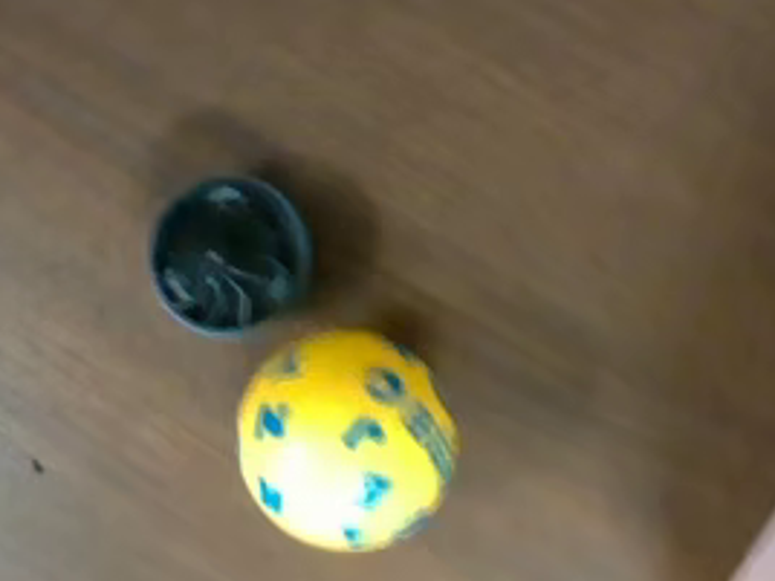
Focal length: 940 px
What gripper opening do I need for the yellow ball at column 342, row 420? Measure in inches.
Close to 2.4 in.

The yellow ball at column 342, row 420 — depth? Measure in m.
Maybe 0.263 m.

